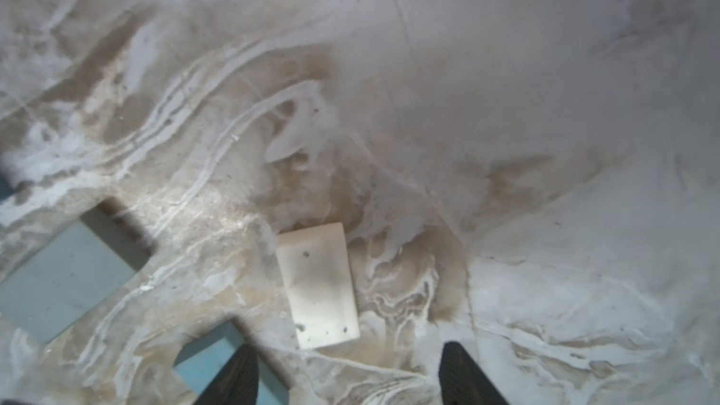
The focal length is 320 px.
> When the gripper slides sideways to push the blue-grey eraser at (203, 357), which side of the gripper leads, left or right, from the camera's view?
Left
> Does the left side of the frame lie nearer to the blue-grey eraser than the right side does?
Yes
